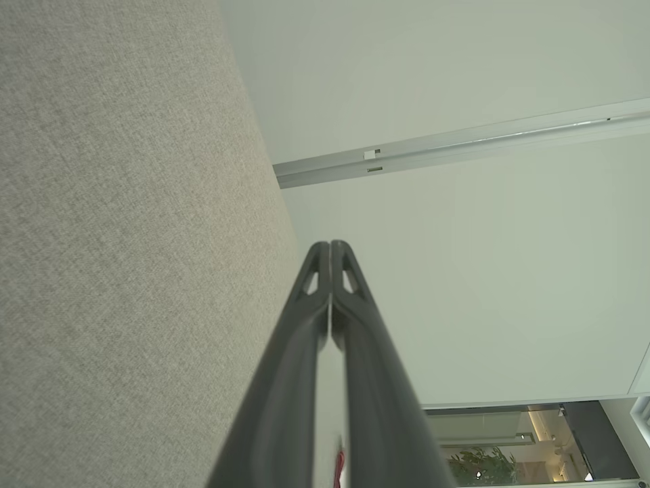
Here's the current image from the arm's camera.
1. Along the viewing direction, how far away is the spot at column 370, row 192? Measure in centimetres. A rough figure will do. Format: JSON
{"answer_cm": 77}
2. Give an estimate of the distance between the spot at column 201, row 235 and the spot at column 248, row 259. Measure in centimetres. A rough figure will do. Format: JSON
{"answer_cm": 7}
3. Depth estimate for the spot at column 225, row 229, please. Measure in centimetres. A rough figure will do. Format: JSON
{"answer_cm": 28}
